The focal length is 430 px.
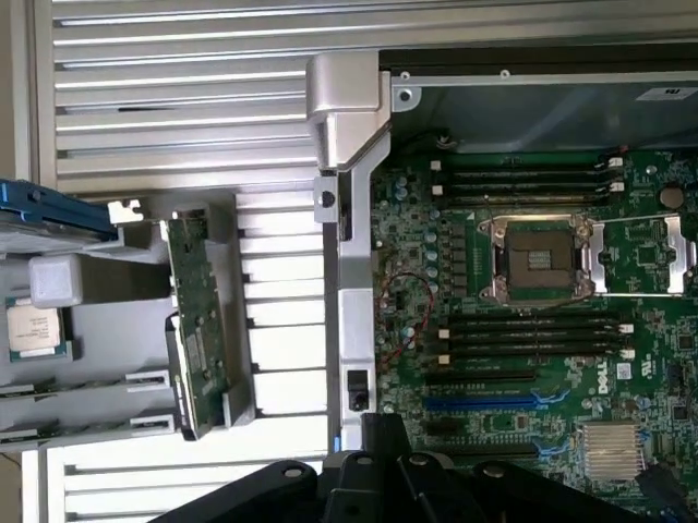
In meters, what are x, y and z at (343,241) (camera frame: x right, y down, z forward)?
(-0.003, -0.013, 0.226)

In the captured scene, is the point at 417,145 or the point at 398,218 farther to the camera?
the point at 398,218

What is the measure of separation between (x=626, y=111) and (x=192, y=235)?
311mm

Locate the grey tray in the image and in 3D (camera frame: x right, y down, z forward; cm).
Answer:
[109, 326], at (-20.6, 5.2, 36.9)

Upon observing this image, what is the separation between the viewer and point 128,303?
370 millimetres

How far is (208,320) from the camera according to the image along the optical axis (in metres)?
0.330

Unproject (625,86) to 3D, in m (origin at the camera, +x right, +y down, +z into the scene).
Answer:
(0.154, -0.100, 0.235)

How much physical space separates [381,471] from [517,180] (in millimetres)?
321

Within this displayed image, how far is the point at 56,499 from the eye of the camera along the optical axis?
37.1 cm

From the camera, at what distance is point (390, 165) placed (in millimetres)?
365

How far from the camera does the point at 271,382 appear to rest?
0.377 m

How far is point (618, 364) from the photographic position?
0.357m

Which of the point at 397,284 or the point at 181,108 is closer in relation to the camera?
the point at 397,284

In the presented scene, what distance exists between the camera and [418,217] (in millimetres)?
362

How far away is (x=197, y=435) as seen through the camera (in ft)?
0.989

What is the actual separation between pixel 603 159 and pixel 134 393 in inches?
17.42

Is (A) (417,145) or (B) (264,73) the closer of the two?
(A) (417,145)

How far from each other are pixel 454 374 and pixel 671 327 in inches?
7.41
